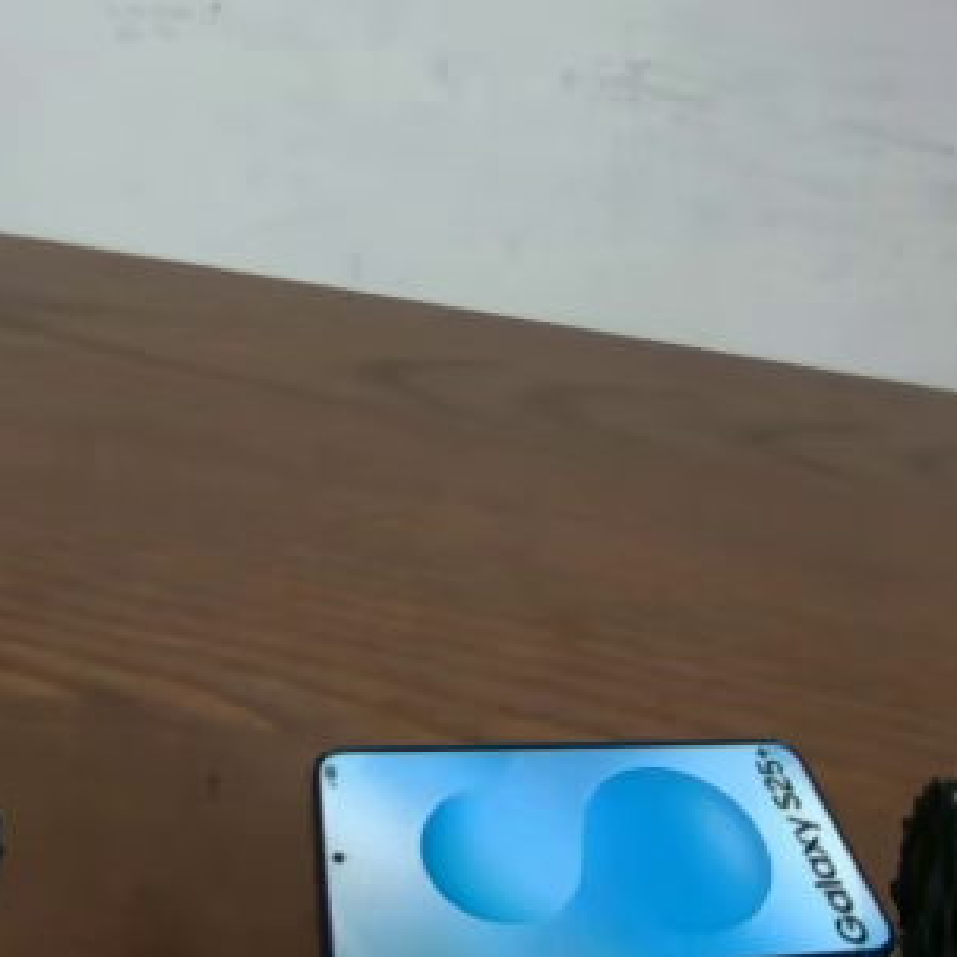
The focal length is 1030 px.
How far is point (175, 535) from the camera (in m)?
0.390
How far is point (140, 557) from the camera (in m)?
0.376
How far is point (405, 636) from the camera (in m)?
0.364
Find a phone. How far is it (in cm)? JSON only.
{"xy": [557, 866], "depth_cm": 28.4}
